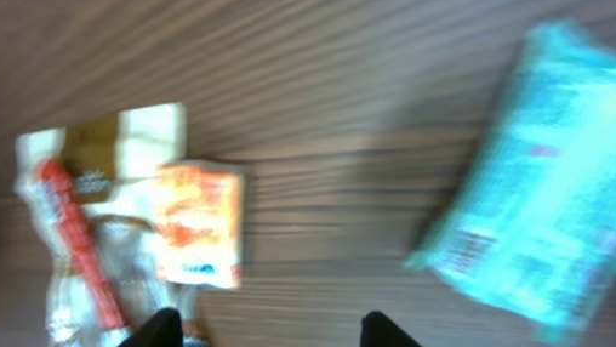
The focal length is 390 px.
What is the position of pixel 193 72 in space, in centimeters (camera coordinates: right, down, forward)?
(-7.3, -6.4, 24.6)

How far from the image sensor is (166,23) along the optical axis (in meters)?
0.246

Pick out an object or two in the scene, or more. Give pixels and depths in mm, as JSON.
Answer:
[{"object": "small orange packet", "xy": [199, 226], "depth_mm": 227}, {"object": "teal packet", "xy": [552, 211], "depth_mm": 179}, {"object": "beige pouch", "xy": [140, 199], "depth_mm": 250}]

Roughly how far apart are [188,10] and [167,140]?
0.082 metres

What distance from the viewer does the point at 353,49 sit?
215 mm

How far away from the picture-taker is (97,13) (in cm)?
26.1

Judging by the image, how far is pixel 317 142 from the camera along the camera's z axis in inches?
9.04

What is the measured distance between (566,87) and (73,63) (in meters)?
0.299

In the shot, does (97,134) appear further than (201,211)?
Yes

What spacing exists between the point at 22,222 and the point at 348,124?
0.299 m

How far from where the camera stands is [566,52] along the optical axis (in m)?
0.169

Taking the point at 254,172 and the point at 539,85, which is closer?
the point at 539,85

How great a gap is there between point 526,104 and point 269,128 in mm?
131

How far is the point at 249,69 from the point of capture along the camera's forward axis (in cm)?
23.5

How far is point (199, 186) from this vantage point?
0.730ft

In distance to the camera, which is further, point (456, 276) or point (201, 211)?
point (201, 211)

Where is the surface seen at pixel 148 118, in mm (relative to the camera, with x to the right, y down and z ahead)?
(-108, -37, 259)

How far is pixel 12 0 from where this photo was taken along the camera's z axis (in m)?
0.282
